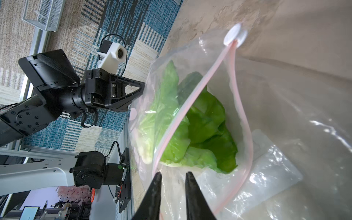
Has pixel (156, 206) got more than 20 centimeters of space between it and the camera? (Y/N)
N
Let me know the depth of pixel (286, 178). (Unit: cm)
Looks like 10.7 centimeters.
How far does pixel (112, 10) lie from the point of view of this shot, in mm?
The depth is 489 millimeters.
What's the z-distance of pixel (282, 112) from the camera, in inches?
The depth is 4.9 inches.
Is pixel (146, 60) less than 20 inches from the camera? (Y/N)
N
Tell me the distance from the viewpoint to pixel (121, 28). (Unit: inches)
20.6 inches from the camera.
